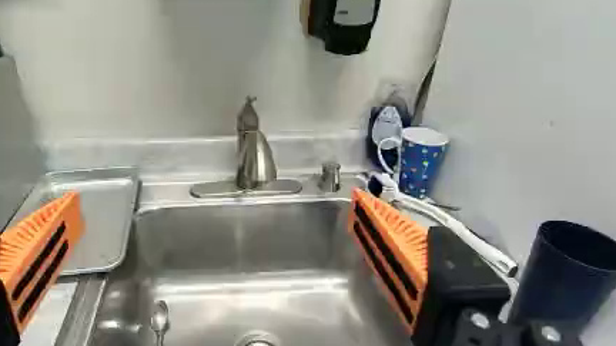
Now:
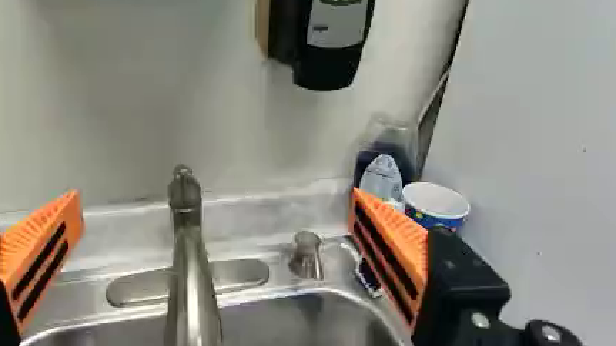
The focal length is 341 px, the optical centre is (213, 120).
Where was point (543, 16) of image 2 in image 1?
[493, 3]
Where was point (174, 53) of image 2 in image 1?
[243, 29]
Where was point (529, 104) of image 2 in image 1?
[484, 63]
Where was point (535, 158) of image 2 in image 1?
[487, 98]
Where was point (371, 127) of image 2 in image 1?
[380, 90]
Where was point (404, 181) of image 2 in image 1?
[403, 125]
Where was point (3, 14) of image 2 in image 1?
[140, 2]
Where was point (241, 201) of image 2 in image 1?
[283, 139]
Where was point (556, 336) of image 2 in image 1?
on the gripper
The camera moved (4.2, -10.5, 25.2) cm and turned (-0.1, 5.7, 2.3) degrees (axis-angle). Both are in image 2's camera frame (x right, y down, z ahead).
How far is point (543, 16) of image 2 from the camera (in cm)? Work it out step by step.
In image 1: (493, 3)
Lens distortion: too large to triangulate
Depth by eye ≈ 38.5 cm
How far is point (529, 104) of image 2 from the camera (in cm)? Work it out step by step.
In image 1: (484, 63)
Lens distortion: small
Corrected for the turn = (484, 63) rotated by (0.1, -5.7, -2.3) degrees = (430, 57)
Shift in x = 430 − 529 = -99 px
Pixels from centre = 430 − 213 = 217 px
Depth = (focal length × move right − pixels from centre × move ahead) ÷ shift = (341 × 4.2 − 217 × 25.2) ÷ (-99) = (1432.2 − 5468.4) ÷ (-99) = -4036.2 ÷ (-99) = 40.8 cm
